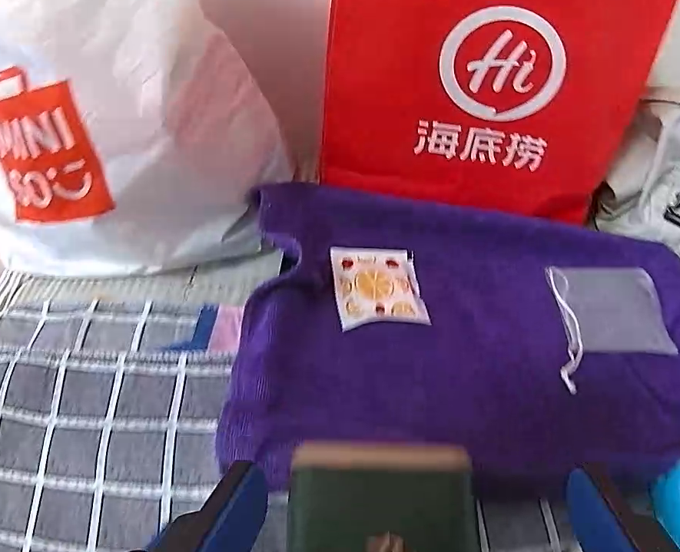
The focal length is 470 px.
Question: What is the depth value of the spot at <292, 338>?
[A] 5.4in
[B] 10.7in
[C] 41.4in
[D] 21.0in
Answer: [B] 10.7in

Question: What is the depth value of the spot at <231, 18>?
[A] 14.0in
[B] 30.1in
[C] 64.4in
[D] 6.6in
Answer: [A] 14.0in

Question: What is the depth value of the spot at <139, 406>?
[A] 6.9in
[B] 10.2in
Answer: [B] 10.2in

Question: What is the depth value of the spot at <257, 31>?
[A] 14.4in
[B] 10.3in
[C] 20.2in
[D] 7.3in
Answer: [A] 14.4in

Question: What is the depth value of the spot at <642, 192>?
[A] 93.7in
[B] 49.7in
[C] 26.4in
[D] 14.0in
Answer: [D] 14.0in

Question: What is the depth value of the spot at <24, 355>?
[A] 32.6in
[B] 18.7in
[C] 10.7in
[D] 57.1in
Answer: [C] 10.7in

